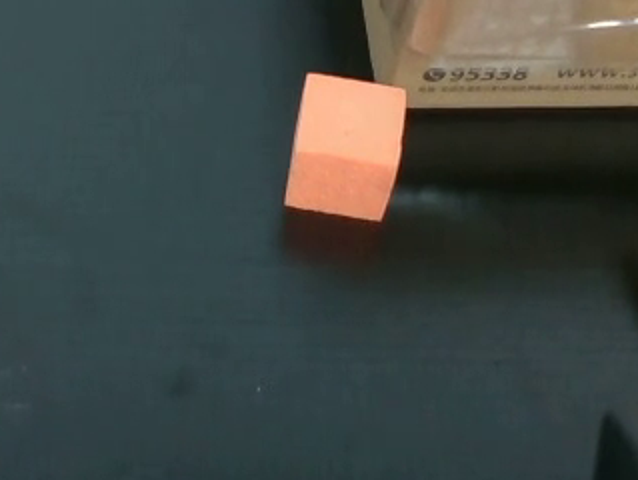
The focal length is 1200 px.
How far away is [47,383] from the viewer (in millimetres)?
398

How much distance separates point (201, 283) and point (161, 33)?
0.391ft

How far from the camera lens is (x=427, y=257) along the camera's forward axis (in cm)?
44.4

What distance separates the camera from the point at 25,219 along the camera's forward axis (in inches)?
16.97

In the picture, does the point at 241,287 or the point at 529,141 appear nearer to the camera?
the point at 241,287

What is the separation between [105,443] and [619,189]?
217mm

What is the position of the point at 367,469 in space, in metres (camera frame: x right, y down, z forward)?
(0.015, 0.074, 0.397)

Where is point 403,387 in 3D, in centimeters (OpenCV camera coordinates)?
(2.8, 5.0, 41.5)

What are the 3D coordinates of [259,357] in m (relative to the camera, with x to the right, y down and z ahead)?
(-0.020, 0.040, 0.413)

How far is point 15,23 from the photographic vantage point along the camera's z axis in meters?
0.48

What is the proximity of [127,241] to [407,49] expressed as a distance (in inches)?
4.83

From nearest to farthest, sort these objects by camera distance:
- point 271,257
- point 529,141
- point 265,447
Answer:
point 265,447 → point 271,257 → point 529,141

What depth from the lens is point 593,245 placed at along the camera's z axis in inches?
17.94

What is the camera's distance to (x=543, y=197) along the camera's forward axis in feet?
1.52

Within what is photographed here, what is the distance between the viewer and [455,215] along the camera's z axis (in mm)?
456

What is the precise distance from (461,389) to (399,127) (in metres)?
0.09

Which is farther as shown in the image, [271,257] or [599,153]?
[599,153]

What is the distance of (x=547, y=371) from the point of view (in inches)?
16.73

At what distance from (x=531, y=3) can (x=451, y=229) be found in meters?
0.09

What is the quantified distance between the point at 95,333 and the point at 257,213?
0.08 meters

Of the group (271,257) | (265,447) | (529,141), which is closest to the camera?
(265,447)

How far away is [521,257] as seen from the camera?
449mm
